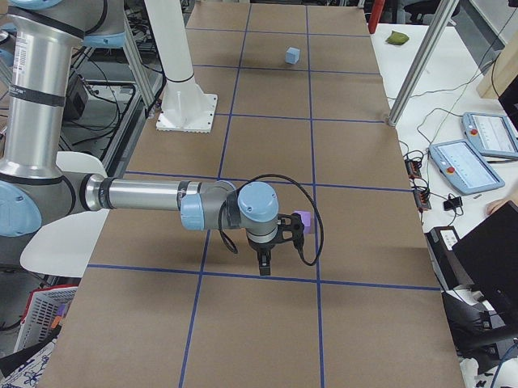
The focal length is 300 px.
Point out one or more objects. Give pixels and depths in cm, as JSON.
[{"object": "green bean bag", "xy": [397, 38], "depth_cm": 203.6}, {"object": "aluminium frame post", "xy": [443, 14], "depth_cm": 101.9}, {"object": "black laptop", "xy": [488, 254], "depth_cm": 87.3}, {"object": "white laundry basket", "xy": [46, 307], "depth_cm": 165.1}]
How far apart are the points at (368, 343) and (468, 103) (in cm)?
150.6
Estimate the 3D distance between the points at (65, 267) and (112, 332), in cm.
71.2
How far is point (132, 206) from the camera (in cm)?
72.6
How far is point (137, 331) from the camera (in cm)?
91.4
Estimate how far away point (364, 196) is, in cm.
119.9
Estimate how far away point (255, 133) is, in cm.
139.9
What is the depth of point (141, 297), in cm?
97.2
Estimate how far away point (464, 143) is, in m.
1.47
